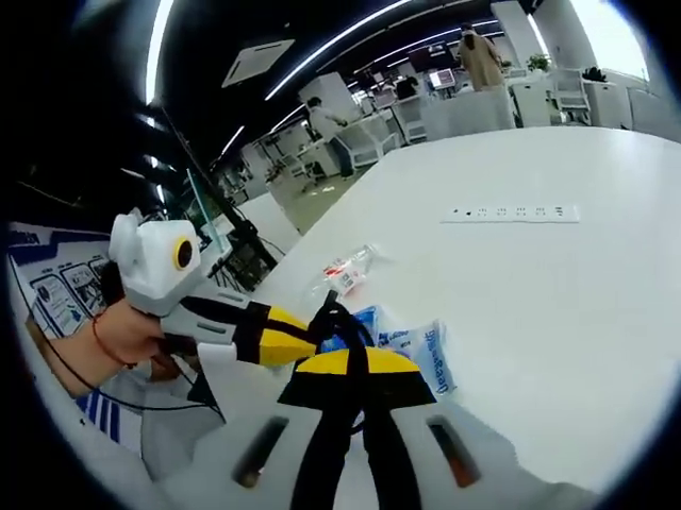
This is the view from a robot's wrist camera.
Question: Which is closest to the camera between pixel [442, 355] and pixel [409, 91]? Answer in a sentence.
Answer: The nearer one is pixel [442, 355].

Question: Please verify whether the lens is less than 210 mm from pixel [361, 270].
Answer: No

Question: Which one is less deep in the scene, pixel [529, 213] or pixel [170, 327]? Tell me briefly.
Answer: pixel [170, 327]

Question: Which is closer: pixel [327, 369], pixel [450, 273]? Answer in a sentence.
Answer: It's pixel [327, 369].

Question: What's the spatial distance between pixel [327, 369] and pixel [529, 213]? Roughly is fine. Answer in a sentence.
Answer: That's roughly 435 mm.

